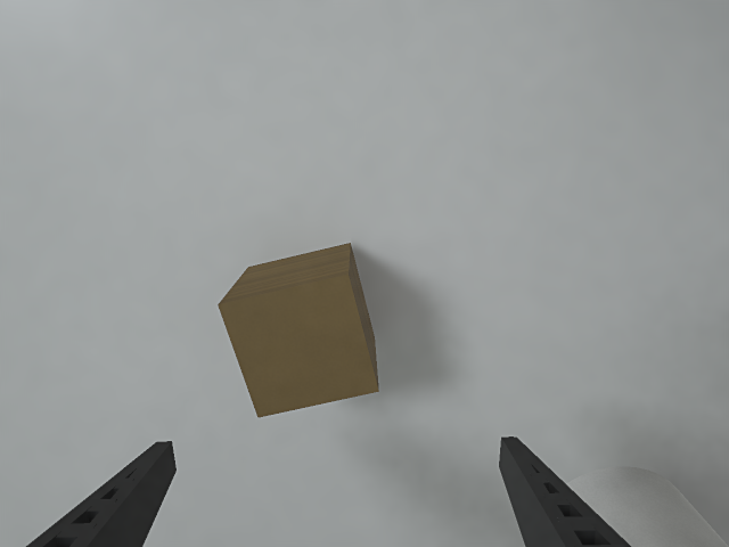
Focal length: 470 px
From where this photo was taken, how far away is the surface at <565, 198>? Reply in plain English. The surface at <565, 198> sits about 17.0 cm away.
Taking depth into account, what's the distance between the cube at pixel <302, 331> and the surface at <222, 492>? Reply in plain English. Around 11.3 cm, point to point.
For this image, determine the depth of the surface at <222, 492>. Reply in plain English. Close to 20.6 cm.
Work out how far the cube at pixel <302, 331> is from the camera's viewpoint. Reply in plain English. Close to 14.1 cm.
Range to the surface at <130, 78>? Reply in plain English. Looks like 15.6 cm.
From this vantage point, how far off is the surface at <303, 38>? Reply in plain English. Roughly 15.3 cm.
